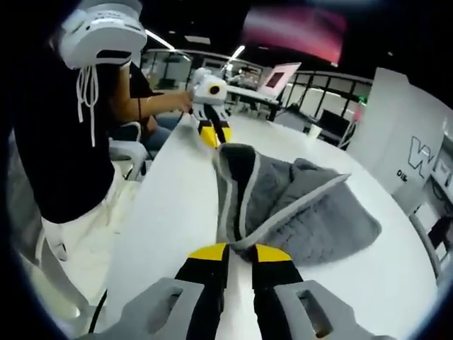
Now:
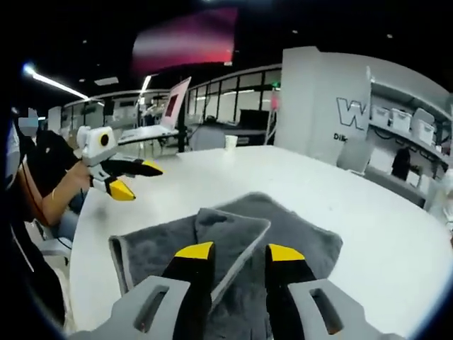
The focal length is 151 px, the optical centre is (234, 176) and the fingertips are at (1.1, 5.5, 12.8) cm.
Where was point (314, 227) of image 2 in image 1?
[365, 210]
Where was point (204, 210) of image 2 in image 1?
[302, 159]
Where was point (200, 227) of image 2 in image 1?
[296, 168]
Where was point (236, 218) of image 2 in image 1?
[324, 171]
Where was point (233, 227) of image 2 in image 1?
[322, 175]
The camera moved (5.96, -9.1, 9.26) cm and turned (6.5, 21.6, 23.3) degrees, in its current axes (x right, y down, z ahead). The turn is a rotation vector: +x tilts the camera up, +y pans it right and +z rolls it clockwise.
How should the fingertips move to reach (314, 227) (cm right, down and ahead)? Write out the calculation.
Same point in image 1: (365, 210)
Lens distortion: too large to triangulate
Depth by eye ~ 25.0 cm
Right of the camera ~ 15.4 cm
Down from the camera ~ 9.9 cm
Offset = (right, down, depth) - fingertips = (15.4, 9.9, 25.0) - (1.1, 5.5, 12.8) = (14.3, 4.4, 12.2) cm
Is that point where the fingertips would close? no
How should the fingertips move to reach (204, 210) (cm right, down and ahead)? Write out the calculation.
Same point in image 1: (302, 159)
Lens distortion: too large to triangulate
Depth by eye ~ 25.5 cm
Right of the camera = (x - centre x) * depth / focal length = (204 - 234) * 25.5 / 151 = -5.1 cm
Down from the camera = (y - centre y) * depth / focal length = (210 - 176) * 25.5 / 151 = 5.7 cm
Offset = (right, down, depth) - fingertips = (-5.1, 5.7, 25.5) - (1.1, 5.5, 12.8) = (-6.2, 0.2, 12.7) cm
Is that point where the fingertips would close? no
